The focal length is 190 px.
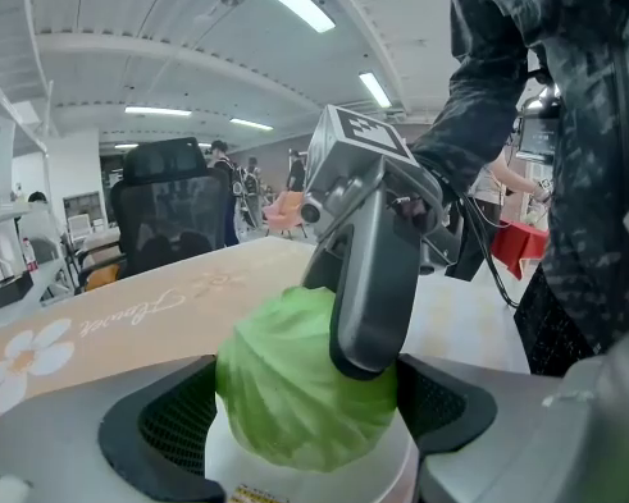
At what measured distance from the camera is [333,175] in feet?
0.47

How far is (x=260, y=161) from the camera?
4768 mm

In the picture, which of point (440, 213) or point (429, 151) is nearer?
point (440, 213)

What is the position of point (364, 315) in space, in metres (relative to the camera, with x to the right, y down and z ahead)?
(0.019, 0.025, 0.072)

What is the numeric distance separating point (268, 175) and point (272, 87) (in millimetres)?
2293

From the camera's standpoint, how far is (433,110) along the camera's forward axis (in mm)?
3217

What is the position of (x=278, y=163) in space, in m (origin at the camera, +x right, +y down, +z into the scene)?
(-0.889, -2.245, 4.608)

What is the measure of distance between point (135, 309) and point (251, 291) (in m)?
0.18

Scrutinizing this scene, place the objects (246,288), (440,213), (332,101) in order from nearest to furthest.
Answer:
(440,213)
(246,288)
(332,101)

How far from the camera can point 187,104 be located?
289.9 centimetres

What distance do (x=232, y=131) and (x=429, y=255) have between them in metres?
5.71

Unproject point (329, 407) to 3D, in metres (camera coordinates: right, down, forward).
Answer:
(0.008, 0.071, 0.073)

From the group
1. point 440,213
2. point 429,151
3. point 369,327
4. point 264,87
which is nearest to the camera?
point 369,327

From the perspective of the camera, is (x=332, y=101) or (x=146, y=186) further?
(x=332, y=101)

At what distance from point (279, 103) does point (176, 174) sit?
3930mm

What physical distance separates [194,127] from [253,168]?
7.680 feet

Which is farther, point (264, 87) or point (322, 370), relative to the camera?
point (264, 87)

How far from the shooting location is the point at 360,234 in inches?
4.05

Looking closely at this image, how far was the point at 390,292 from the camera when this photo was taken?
0.08 metres

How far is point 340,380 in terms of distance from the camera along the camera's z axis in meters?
0.08

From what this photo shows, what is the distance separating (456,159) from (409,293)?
0.16 m

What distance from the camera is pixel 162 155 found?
601 mm

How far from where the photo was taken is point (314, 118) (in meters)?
4.09
